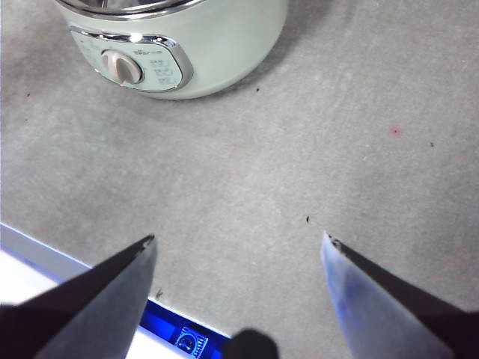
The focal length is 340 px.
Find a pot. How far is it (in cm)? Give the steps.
Location: (225, 45)
Edge pixels: (80, 50), (270, 50)
Size in the image = 270 - 80 = 190 px
Physical size ≈ 19.9 cm
Depth = focal length × physical size / size in the image = 340 × 19.9 / 190 = 35.6 cm
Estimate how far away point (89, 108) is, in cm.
41.8
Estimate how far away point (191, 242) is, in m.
0.341
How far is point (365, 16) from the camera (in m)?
0.411
